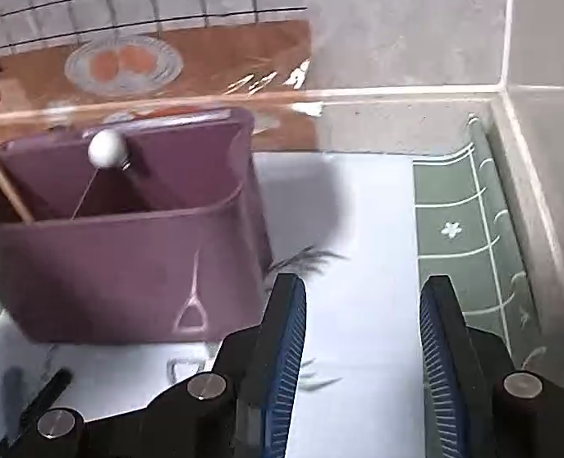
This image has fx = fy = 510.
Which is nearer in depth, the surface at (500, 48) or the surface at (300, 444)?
surface at (300, 444)
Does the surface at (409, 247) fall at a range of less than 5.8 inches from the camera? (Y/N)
N
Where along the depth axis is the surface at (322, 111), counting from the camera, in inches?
15.3
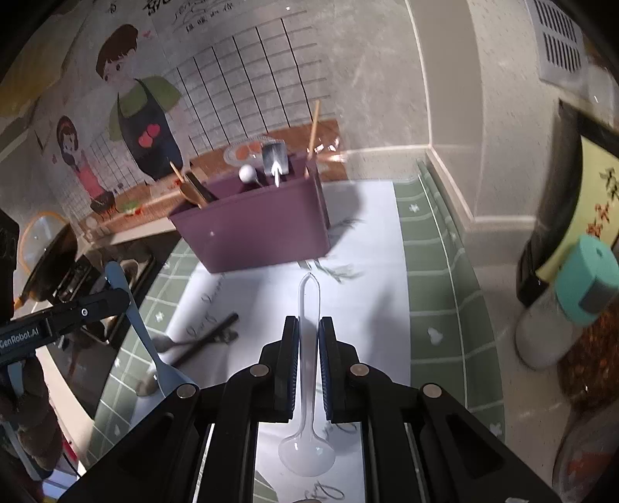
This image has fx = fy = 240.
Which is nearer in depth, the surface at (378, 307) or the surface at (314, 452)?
surface at (314, 452)
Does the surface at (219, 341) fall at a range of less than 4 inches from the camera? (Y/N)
N
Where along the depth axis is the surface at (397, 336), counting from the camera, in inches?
7.7
